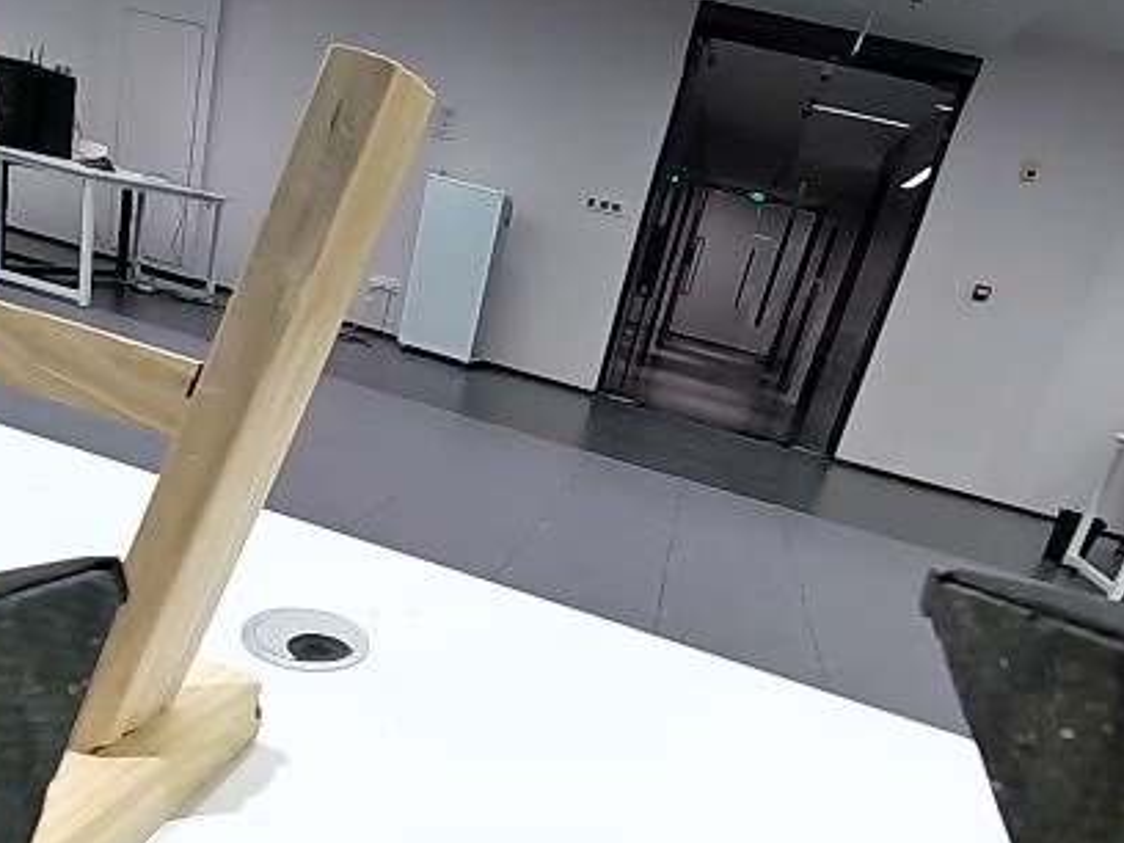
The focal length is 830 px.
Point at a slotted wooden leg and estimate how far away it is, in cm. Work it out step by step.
Position in the image: (365, 117)
Edge pixels: (117, 740), (388, 62)
Span in the image = √((388 − 117)² + (740 − 62)²) = 730 px
Physical span ≈ 21.0 cm
Distance from the camera = focal length × physical span / span in the image = 830 × 21.0 / 730 = 23.9 cm
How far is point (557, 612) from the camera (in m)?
0.495
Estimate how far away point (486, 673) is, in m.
0.406
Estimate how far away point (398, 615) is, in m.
0.439
